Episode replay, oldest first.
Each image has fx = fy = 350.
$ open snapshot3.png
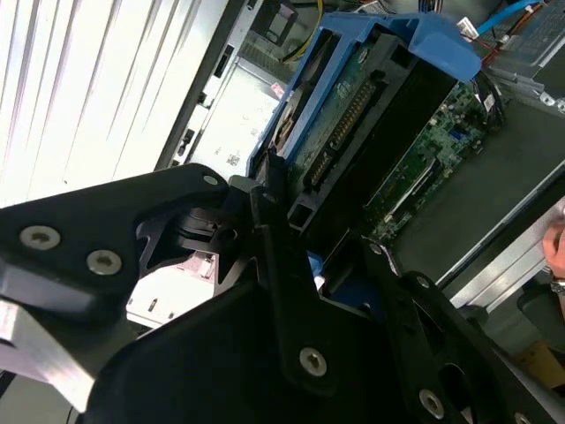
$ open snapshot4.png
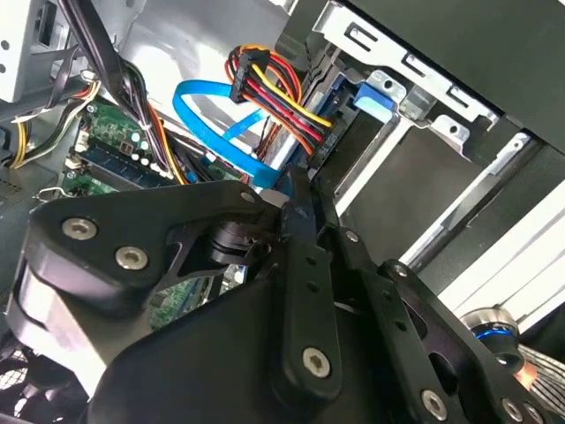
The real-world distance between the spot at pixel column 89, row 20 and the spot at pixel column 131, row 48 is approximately 5 inches.
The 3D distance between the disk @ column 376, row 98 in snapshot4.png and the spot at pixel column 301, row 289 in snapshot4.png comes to 4 inches.
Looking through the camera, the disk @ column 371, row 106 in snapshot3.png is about 5 inches away.
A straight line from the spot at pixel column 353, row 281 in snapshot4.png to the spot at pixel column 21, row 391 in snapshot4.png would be 14 inches long.
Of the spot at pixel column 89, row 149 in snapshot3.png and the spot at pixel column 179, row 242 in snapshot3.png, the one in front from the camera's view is the spot at pixel column 179, row 242 in snapshot3.png.
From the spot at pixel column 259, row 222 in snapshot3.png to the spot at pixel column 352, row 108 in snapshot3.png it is 2 inches.
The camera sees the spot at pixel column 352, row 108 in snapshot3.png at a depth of 5 inches.
